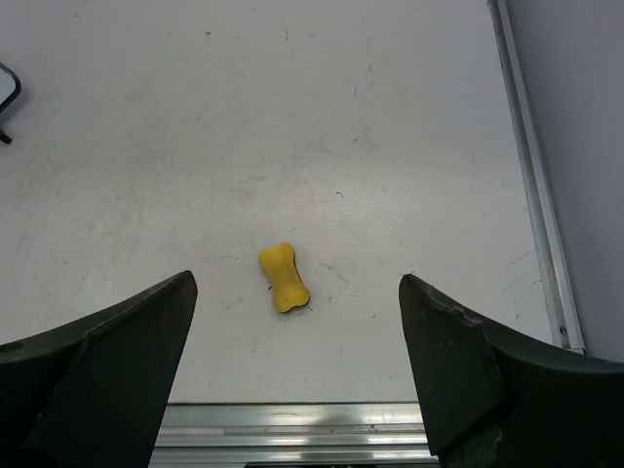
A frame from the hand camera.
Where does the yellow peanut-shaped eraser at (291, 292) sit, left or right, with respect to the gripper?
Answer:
Left
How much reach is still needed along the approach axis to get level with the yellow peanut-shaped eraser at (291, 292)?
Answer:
12.9cm
